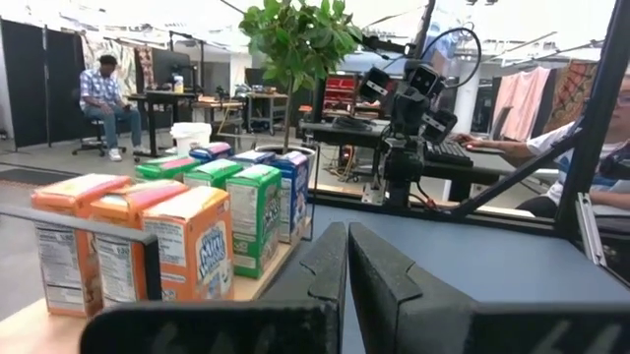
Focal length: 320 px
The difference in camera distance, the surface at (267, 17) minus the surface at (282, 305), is 1.8 ft.
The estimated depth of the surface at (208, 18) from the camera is 14.3 ft.
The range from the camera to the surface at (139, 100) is 13.0 ft.
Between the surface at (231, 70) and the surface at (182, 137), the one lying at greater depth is the surface at (231, 70).
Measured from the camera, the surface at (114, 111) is 12.5 ft away.
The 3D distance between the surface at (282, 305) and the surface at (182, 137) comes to 12.8 ft.
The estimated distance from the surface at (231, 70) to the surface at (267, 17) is 14.8 ft.
